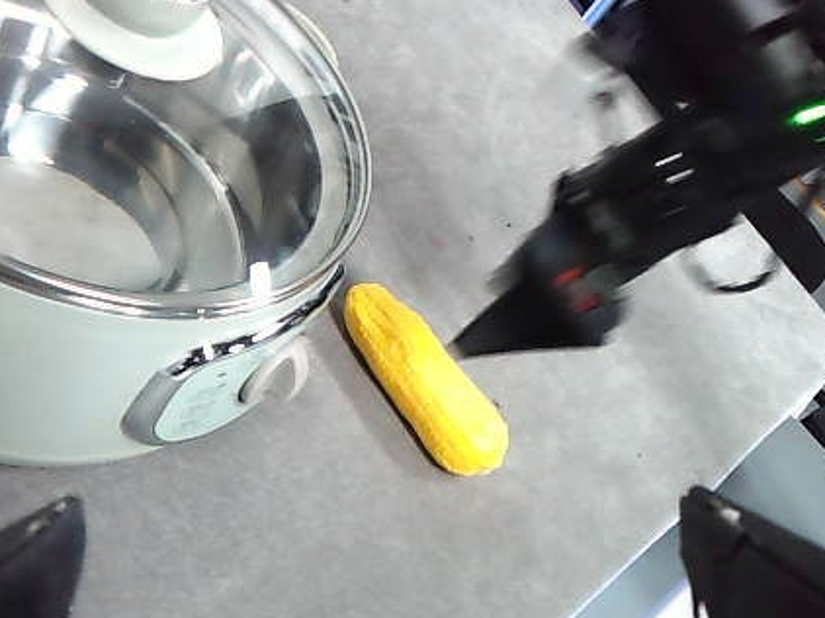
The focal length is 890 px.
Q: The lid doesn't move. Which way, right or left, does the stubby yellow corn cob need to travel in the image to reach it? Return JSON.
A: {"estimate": "left"}
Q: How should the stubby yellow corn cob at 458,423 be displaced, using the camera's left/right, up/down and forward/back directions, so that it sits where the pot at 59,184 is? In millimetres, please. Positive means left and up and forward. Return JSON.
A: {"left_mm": 211, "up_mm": 128, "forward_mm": -37}
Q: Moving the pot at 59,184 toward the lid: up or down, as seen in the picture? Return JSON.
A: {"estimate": "up"}
